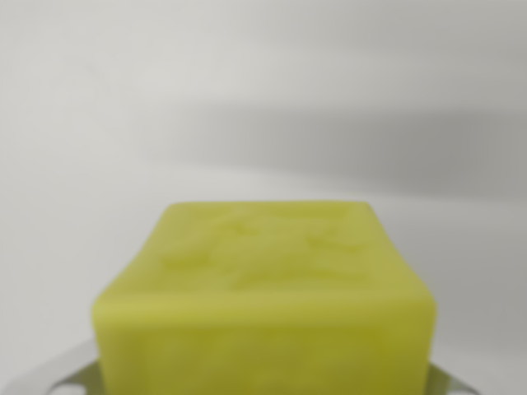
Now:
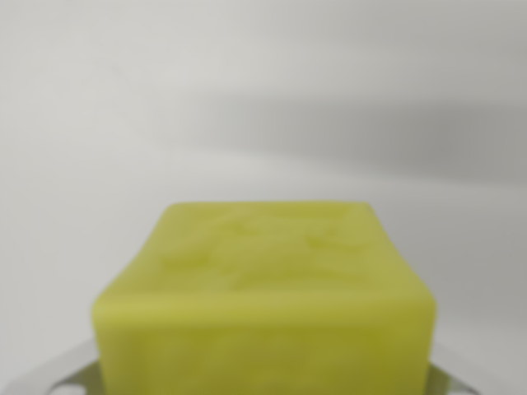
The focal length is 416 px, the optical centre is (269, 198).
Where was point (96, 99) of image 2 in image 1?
[68, 102]
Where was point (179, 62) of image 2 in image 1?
[164, 60]
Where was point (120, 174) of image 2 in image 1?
[97, 188]
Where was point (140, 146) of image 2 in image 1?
[119, 157]
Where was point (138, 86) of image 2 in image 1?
[117, 88]
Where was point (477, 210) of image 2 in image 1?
[506, 229]
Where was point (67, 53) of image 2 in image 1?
[34, 50]
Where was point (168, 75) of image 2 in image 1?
[151, 74]
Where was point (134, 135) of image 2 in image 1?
[113, 144]
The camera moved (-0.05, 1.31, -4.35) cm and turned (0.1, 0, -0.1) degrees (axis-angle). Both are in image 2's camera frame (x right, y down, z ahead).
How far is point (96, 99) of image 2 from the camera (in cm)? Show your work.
Same point in image 1: (68, 102)
Lens distortion: small
Without the rotation = (68, 102) rotated by (-0.1, 0, 0.1) degrees = (68, 102)
Shift in x = 68 - 96 = -28 px
Pixels from centre = 68 - 269 = -201 px
Depth = (focal length × move right - pixels from centre × move ahead) / shift = (416 × (-0.05) - (-201) × (-4.35)) / (-28) = (-20.8 - 874.35) / (-28) = -895.15 / (-28) = 32.0 cm
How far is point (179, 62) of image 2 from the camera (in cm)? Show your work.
Same point in image 1: (164, 60)
Lens distortion: small
Without the rotation = (164, 60) rotated by (-0.1, 0, 0.1) degrees = (164, 61)
Shift in x = 164 - 179 = -15 px
Pixels from centre = 164 - 269 = -105 px
Depth = (focal length × move right - pixels from centre × move ahead) / shift = (416 × (-0.05) - (-105) × (-4.35)) / (-15) = (-20.8 - 456.75) / (-15) = -477.55 / (-15) = 31.8 cm
